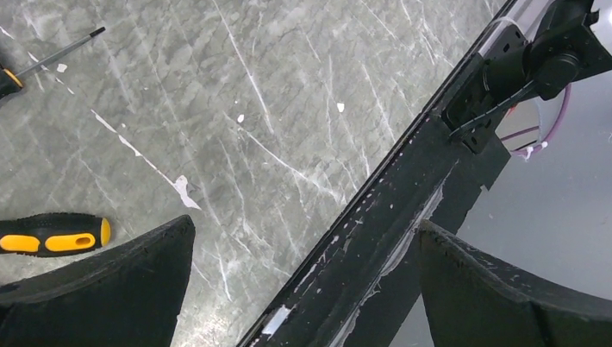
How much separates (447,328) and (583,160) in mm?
574

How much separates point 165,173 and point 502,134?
16.14 inches

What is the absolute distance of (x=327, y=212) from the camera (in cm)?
36.7

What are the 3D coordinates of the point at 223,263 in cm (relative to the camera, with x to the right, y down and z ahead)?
(-7.1, 7.8, 32.3)

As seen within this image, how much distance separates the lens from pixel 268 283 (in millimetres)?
336

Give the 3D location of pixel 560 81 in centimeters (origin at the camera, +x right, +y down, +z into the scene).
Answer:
(25.9, -9.3, 36.7)

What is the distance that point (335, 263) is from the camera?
1.189 feet

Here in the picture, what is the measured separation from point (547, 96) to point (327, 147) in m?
0.252

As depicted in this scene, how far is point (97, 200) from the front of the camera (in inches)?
11.51

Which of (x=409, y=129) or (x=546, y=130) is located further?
(x=546, y=130)

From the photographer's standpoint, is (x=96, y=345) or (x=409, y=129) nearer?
(x=96, y=345)

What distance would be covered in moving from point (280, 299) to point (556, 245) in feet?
1.302

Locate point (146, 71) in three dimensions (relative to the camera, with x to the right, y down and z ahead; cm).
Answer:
(-13.4, -8.6, 31.9)

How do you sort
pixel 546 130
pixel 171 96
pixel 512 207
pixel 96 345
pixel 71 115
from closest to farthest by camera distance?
1. pixel 96 345
2. pixel 71 115
3. pixel 171 96
4. pixel 512 207
5. pixel 546 130

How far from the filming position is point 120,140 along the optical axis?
0.304 meters

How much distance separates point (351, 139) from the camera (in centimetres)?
38.8

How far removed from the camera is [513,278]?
8.5 cm

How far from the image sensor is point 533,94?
418 millimetres

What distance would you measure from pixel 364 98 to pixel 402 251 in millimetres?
168

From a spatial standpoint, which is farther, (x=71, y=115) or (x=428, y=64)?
(x=428, y=64)

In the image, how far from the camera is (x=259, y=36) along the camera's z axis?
36.2 centimetres

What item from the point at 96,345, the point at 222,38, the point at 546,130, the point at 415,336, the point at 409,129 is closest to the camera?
the point at 96,345

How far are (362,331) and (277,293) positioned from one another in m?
0.095
